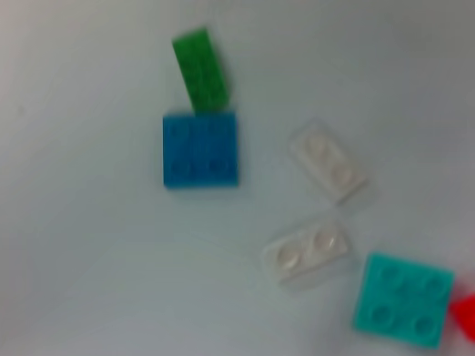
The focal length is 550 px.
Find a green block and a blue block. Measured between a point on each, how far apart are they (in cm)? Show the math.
Green block: at (203, 75), depth ≈ 23.2 cm
Blue block: at (198, 141), depth ≈ 22.9 cm
Gap in the image plane ≈ 2.8 cm
Depth gap = 23.2 − 22.9 = 0.3 cm
Distance = √(gap in the image plane² + depth gap²) = √(2.8² + 0.3²) = 2.8 cm
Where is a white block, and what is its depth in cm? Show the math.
Location: (314, 246)
Opposite edges: (265, 266), (345, 234)
Span in the image = √((345 − 265)² + (266 − 234)²) = 86 px
True span ≈ 3.4 cm
Distance = focal length × true span ÷ span in the image = 550 × 3.4 ÷ 86 = 21.7 cm
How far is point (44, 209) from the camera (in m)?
0.243
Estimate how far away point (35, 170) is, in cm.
24.6
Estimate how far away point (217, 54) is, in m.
0.242
